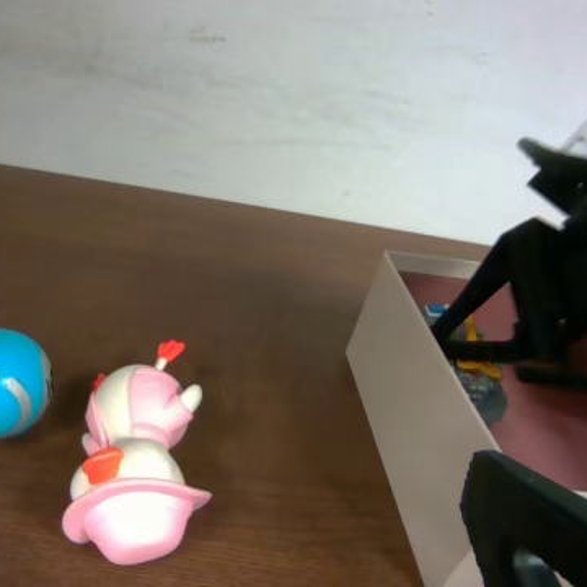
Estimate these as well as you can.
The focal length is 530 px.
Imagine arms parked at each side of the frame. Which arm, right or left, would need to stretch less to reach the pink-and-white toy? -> left
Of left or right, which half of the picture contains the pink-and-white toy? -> left
